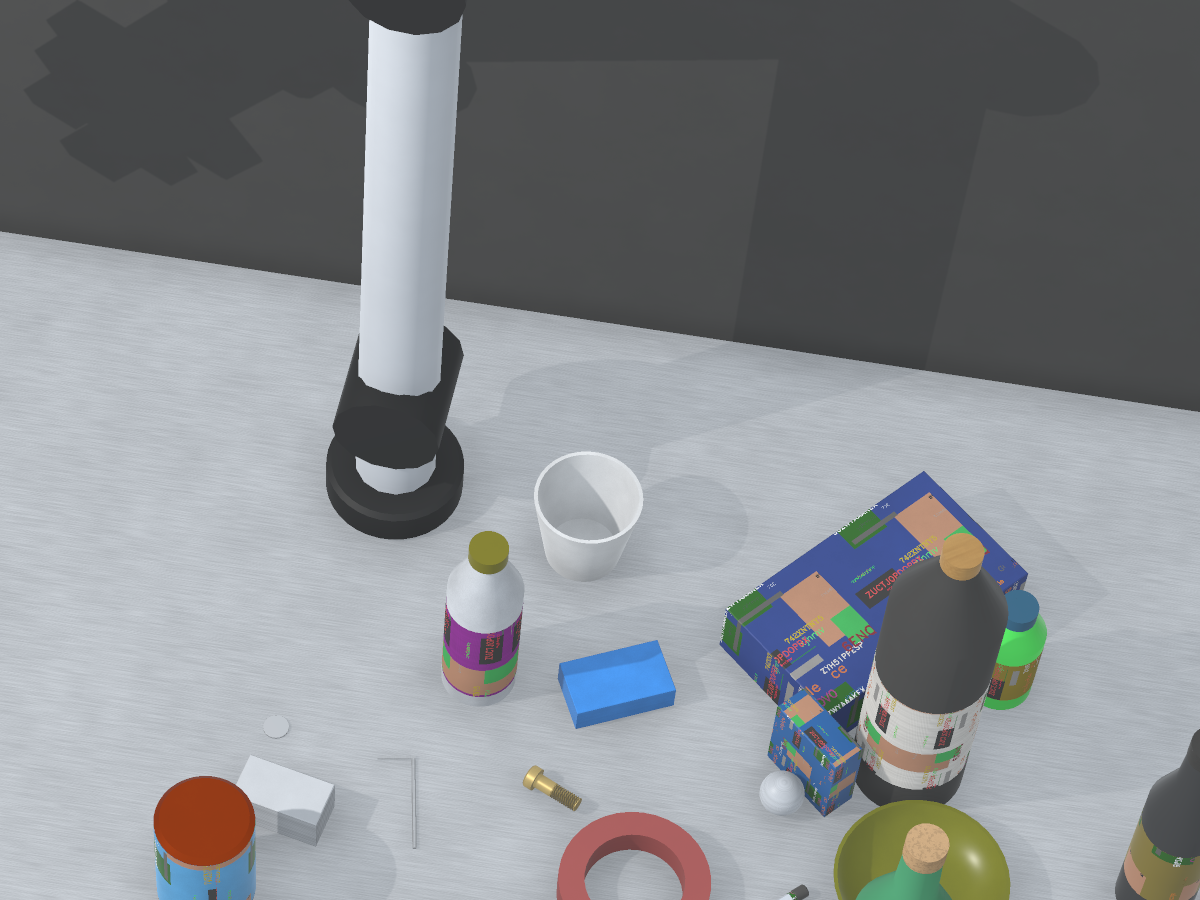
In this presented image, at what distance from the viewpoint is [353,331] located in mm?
3325

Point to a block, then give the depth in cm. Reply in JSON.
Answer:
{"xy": [287, 799], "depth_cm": 304.1}

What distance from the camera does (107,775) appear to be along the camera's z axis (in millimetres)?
3082

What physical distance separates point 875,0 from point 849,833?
24.72 inches

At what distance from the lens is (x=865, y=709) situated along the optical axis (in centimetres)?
305.2

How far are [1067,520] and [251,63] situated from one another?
2.466ft

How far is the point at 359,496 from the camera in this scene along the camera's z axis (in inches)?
125.79

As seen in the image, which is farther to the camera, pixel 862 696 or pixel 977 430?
pixel 977 430

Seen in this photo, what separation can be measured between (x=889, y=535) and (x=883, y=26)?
0.43 metres

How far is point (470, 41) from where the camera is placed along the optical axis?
3071 millimetres

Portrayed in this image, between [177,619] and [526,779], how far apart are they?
308 millimetres

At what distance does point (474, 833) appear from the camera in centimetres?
307.5

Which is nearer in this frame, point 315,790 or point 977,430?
point 315,790

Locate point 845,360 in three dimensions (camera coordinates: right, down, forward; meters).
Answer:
(0.203, -0.074, 3.342)

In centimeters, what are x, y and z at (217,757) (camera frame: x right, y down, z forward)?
(-29.3, 23.5, 309.7)

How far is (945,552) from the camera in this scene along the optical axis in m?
2.87

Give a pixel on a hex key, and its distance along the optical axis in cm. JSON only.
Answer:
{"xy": [413, 791], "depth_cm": 308.8}

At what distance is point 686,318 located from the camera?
10.916ft
